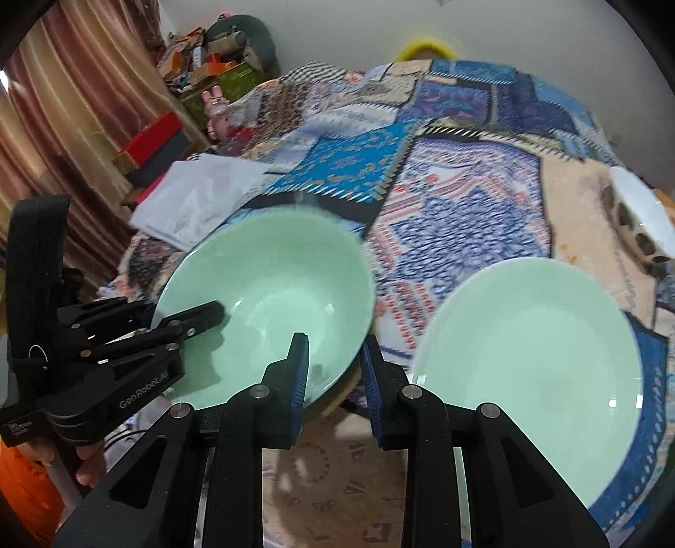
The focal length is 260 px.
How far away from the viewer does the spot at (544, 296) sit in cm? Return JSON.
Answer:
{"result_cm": 13.2}
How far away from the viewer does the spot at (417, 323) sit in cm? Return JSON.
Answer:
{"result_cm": 16.9}
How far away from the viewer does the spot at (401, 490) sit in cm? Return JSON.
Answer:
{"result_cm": 11.0}
